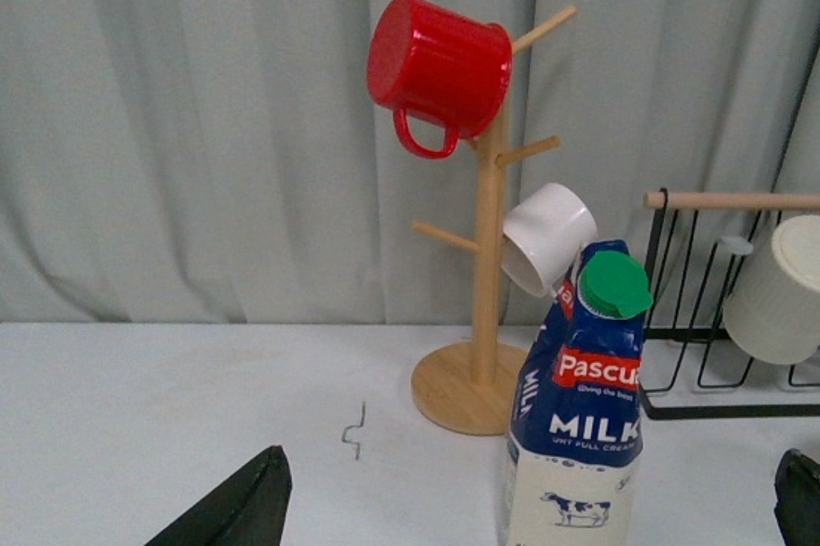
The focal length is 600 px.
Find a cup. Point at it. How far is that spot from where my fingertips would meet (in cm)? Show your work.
Where the fingertips would meet: at (519, 454), depth ≈ 10.2 cm
Cup: at (439, 66), depth ≈ 34.7 cm
Ahead = object depth − fingertip depth = 34.7 − 10.2 = 24.5 cm
Right of the fingertips ≈ -2.5 cm
Down from the fingertips ≈ -17.6 cm
Total distance = √(ahead² + right² + down²) = √(24.5² + (-2.5)² + (-17.6)²) = 30.3 cm
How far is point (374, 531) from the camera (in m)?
0.399
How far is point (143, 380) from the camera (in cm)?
54.2
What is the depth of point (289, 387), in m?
0.537
